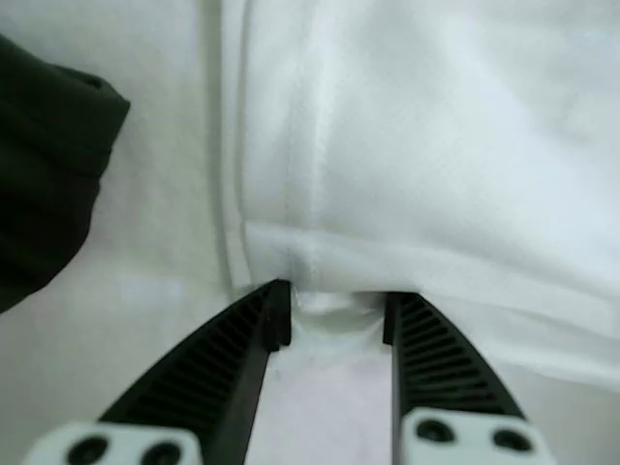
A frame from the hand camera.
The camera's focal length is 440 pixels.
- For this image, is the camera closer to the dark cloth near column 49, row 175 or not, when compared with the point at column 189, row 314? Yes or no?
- yes
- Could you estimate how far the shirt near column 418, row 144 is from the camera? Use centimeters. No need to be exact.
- Roughly 11cm from the viewpoint.
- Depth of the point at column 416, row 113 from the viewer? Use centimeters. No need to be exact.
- 11cm, roughly.
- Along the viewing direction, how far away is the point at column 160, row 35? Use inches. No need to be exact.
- Its depth is about 4in.
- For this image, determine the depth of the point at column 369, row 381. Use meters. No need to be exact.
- Close to 0.14m.
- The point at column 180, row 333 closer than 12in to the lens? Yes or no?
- yes
